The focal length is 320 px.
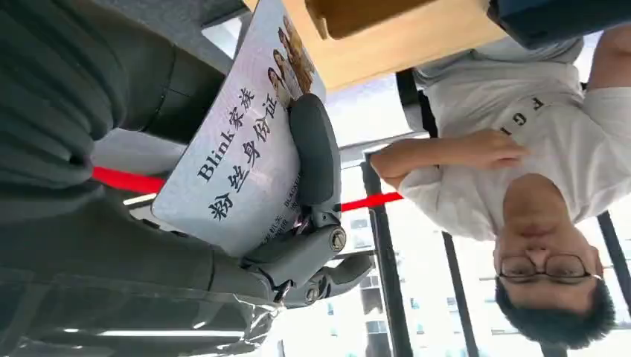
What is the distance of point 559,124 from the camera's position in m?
0.712

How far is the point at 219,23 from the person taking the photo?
4.526 ft

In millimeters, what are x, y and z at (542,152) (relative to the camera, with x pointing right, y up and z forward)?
(504, 64, 709)

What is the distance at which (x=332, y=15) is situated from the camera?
0.248 m

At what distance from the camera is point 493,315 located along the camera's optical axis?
2.615 meters

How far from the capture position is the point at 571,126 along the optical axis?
70.0 cm

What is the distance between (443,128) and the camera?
0.906m

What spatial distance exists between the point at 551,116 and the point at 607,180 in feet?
0.573

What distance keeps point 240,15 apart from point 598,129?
50.32 inches

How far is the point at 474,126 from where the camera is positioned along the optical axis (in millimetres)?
831

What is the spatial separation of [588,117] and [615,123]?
0.158 ft

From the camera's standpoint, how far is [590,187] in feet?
2.169

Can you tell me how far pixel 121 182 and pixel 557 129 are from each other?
1068 millimetres

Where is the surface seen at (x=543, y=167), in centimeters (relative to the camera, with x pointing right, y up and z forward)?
(49.9, 2.9, 70.0)

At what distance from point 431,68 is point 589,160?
420 mm

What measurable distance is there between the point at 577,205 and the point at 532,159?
12.7cm

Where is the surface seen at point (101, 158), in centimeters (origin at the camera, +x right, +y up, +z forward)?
(-175.3, 18.7, 261.1)

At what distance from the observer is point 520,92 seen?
0.787 meters
